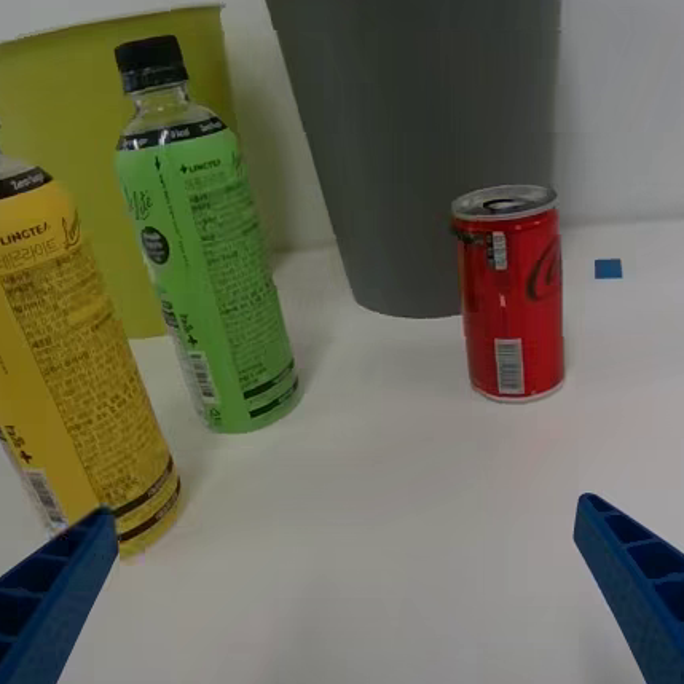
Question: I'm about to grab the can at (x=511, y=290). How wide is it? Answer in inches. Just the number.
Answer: 2.0

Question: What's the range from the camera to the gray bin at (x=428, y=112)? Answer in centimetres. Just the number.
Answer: 37.6

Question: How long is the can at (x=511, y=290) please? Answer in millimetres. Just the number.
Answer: 114

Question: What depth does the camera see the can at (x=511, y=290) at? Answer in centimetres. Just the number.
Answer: 30.4

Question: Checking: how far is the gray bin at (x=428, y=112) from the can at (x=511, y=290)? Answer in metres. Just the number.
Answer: 0.137

